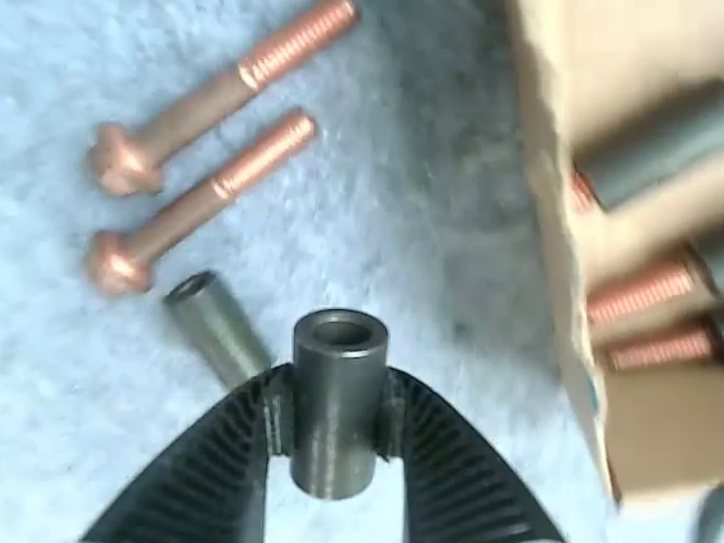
### For this image, determine the depth of the point at (x=701, y=426).
14.8 centimeters

### For this image, determine the depth of the point at (x=402, y=107).
14.2 centimeters

### For this image, determine the depth of the dark grey metal sleeve at (x=336, y=450).
11.3 centimeters

### For this image, determine the depth of the point at (x=47, y=436).
20.4 centimeters

